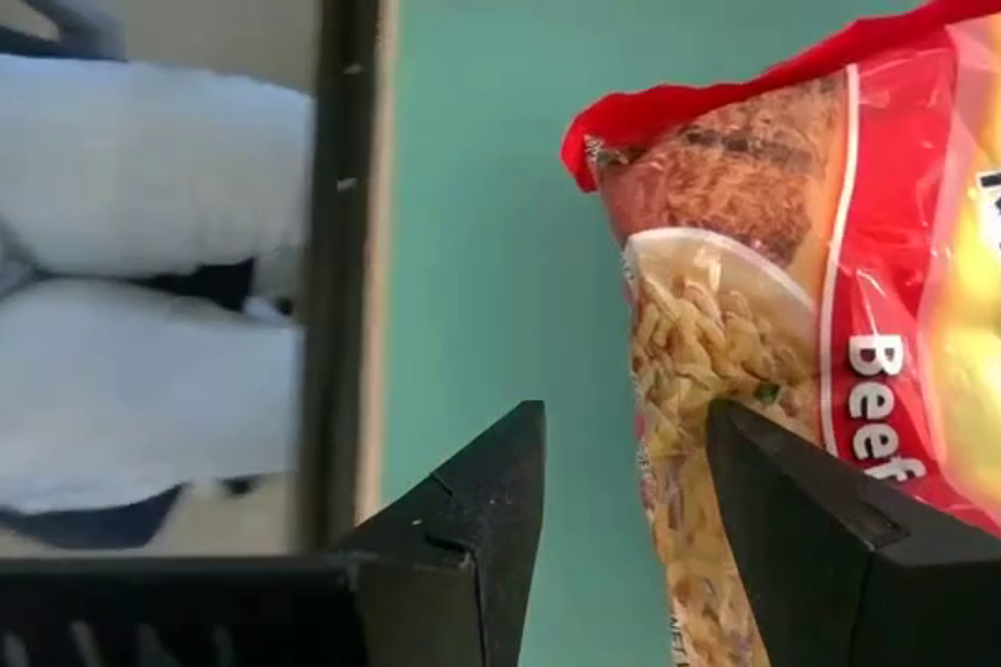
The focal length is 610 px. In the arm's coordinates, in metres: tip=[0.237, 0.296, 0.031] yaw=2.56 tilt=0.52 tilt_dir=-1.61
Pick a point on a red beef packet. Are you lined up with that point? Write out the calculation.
Red beef packet: at (925, 278)
Where the gripper would land: (646, 437)
Offset right in the picture ≈ 0.047 m
Offset up in the picture ≈ 0.027 m
Picture right, in the arm's axes = (cos(yaw), sin(yaw)) = (cos(2.56), sin(2.56)) = (-0.836, 0.549)
Picture up, in the arm's axes = (-sin(yaw), cos(yaw)) = (-0.549, -0.836)
Move = offset right × picture right + offset up × picture up = 0.047 × (-0.836, 0.549) + 0.027 × (-0.549, -0.836) = (-0.054, 0.003) m
New position = tip + move = (0.237, 0.296) + (-0.054, 0.003) = (0.183, 0.299) m
Length of the move = √((-0.054)² + 0.003²) = 0.054 m
Lined up (within 0.02 m)? 0.054 ≥ 0.02, so no
